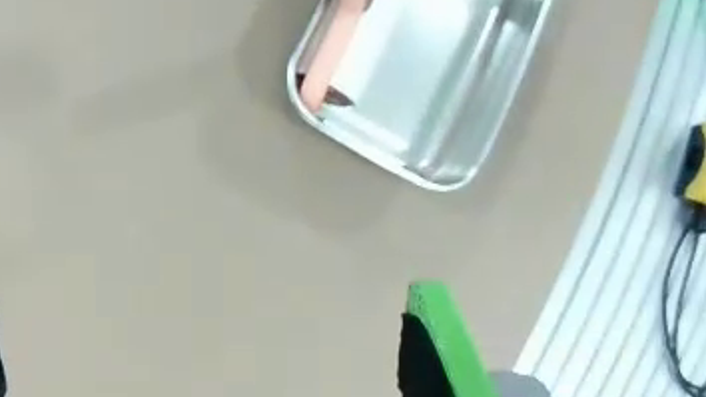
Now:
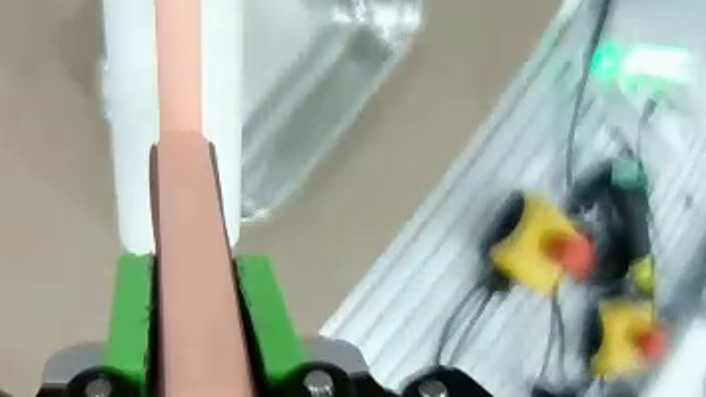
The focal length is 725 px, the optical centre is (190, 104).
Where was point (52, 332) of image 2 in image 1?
[297, 352]
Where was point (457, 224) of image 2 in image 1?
[649, 174]
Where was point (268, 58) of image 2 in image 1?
[435, 41]
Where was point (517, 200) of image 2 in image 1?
[697, 138]
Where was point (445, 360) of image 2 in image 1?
[671, 315]
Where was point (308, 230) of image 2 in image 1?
[516, 196]
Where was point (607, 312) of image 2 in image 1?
out of view
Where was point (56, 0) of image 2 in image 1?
[229, 34]
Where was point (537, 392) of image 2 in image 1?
out of view
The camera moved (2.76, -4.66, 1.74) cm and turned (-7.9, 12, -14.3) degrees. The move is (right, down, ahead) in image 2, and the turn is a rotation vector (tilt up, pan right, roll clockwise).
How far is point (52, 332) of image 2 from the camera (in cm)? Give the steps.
Match in image 1: (297, 352)
Lens distortion: too large to triangulate
Depth by eye ~ 42.9 cm
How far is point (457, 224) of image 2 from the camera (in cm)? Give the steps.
Match in image 1: (649, 174)
Lens distortion: too large to triangulate
Depth by eye ~ 68.7 cm
